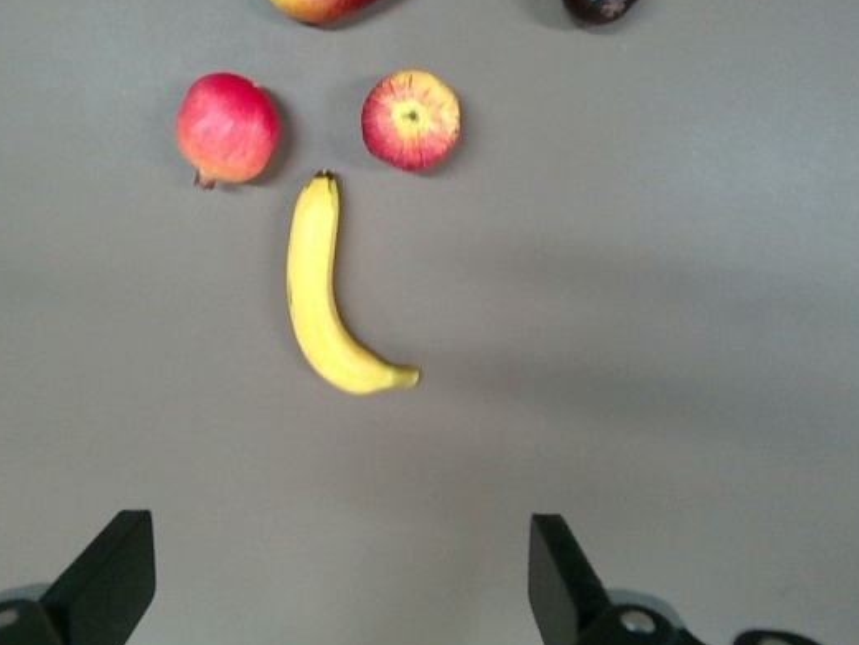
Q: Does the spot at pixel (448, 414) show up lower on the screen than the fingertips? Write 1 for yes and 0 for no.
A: 0.
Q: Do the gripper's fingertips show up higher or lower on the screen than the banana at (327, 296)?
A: Lower.
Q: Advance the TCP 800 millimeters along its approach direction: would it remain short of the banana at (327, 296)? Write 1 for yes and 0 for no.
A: 0
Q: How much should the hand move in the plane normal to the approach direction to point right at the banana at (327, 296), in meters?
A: 0.03 meters left, 0.04 meters up.
